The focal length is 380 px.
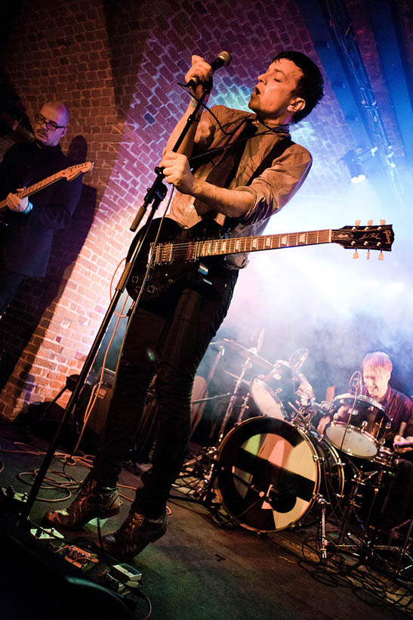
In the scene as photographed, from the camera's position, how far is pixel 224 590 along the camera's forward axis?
1808 mm

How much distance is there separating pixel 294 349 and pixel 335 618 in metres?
7.26

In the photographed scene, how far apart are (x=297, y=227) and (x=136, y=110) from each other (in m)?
4.82

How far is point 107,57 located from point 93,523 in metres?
4.99

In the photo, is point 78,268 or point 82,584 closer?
point 82,584

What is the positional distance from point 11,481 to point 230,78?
5.22 m

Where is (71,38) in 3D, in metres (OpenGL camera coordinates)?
(-1.74, 3.49, -4.85)

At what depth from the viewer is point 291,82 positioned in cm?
214

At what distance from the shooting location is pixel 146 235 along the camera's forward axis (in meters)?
1.72

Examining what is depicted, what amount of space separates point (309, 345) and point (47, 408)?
6.71 metres

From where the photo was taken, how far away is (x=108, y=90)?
15.3 ft

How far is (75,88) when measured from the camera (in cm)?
493

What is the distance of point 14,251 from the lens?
3.70 meters

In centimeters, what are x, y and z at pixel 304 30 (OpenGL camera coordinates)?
(123, 350, -474)

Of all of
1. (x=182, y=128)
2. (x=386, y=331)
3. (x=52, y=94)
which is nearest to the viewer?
(x=182, y=128)

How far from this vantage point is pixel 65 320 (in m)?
4.34

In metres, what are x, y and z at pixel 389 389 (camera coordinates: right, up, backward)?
(3.03, -1.31, -6.23)

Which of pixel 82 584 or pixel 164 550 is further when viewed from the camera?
pixel 164 550

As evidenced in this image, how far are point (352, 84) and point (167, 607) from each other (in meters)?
6.10

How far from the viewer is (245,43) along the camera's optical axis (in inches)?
189

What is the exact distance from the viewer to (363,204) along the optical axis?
7746mm

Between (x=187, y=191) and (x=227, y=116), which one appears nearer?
(x=187, y=191)

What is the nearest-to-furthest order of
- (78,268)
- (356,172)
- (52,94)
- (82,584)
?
1. (82,584)
2. (78,268)
3. (52,94)
4. (356,172)
